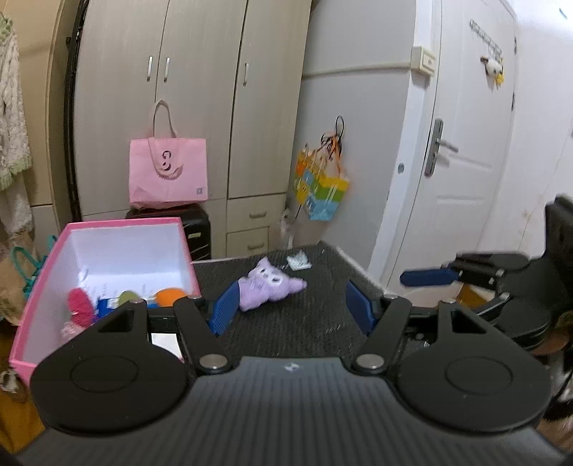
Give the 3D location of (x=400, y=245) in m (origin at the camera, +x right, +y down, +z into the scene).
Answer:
(0.442, 0.097, 1.003)

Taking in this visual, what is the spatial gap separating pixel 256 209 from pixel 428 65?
41.18 inches

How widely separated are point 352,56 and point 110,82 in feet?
3.207

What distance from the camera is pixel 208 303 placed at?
0.354 ft

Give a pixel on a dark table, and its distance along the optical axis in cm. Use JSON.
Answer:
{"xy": [304, 322], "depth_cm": 39.4}

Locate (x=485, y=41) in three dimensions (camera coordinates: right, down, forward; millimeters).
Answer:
(903, -832, 765)

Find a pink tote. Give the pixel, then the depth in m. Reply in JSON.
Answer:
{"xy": [168, 171], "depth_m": 0.939}

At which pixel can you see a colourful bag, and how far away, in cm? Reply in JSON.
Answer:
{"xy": [322, 186], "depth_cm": 100.4}

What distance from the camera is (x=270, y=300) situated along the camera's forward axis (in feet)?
1.412

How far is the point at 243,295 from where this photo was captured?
399 millimetres

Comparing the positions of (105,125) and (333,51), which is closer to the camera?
(105,125)

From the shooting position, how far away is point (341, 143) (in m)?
1.058

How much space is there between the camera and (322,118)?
1.160m

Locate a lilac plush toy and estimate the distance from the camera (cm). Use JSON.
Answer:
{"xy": [267, 287], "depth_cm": 41.7}

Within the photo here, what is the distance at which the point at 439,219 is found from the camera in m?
1.047

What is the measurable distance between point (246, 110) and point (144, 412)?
1.233 metres

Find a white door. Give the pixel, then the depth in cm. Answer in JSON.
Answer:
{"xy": [465, 143], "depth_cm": 94.2}

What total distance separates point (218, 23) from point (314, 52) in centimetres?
50.9

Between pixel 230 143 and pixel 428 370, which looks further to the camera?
pixel 230 143

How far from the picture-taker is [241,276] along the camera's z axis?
19.05 inches

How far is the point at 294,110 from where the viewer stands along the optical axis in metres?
1.270

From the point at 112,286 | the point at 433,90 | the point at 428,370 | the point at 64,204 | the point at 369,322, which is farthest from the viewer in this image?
the point at 64,204

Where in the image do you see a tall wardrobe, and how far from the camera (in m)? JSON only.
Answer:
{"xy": [197, 84], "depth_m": 0.961}
